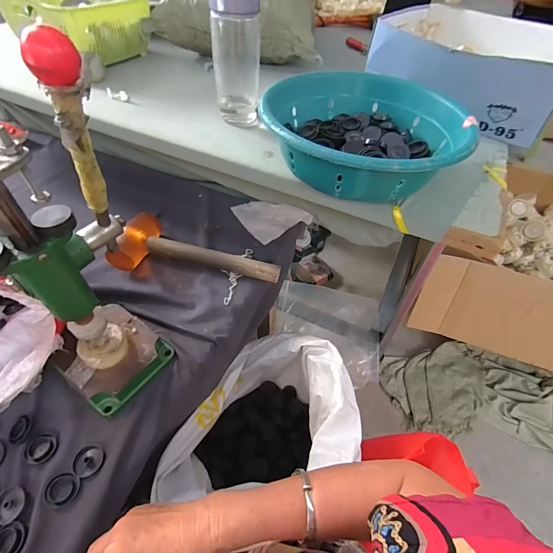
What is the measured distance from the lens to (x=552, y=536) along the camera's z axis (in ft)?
2.494

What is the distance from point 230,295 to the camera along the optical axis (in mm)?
545

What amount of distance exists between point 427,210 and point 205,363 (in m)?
0.371

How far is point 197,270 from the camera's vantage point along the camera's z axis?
57.0 cm

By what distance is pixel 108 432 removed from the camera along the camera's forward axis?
40.5 cm

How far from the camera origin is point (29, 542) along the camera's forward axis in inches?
12.86

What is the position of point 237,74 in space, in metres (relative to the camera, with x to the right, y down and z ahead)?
(-0.060, -0.314, 0.513)

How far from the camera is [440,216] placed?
412 millimetres

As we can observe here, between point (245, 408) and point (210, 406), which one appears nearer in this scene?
point (210, 406)

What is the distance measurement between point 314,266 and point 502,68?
78.0 cm

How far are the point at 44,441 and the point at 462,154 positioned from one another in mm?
581

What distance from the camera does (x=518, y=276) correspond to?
0.806 meters

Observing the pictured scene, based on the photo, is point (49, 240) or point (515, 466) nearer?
point (49, 240)

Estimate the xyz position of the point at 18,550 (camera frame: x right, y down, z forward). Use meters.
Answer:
(-0.259, 0.276, 0.323)

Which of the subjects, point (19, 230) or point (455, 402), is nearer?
point (19, 230)

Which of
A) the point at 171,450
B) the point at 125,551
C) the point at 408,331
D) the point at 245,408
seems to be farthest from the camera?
the point at 408,331

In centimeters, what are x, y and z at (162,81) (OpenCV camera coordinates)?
(-22.7, -38.7, 66.0)

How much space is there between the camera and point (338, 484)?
315 millimetres

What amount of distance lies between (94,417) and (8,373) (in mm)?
123

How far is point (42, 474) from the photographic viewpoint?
1.203ft

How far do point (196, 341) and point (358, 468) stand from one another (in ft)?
0.914

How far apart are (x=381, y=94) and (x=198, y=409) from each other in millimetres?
577

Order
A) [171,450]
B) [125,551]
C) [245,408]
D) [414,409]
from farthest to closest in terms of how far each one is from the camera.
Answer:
1. [414,409]
2. [245,408]
3. [171,450]
4. [125,551]
